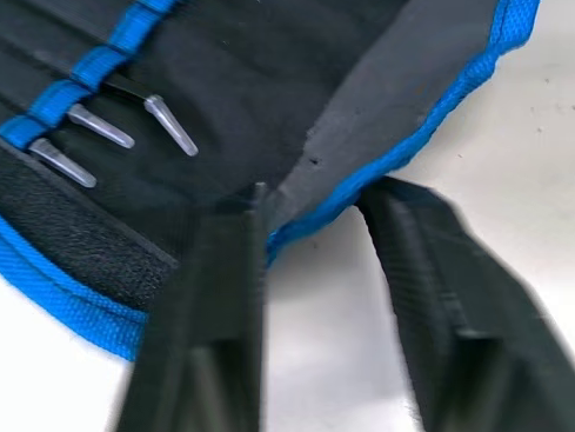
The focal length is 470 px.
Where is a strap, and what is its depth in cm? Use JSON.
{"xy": [462, 292], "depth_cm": 6.1}
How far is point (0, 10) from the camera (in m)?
0.156
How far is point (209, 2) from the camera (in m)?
0.154
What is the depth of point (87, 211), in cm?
11.7
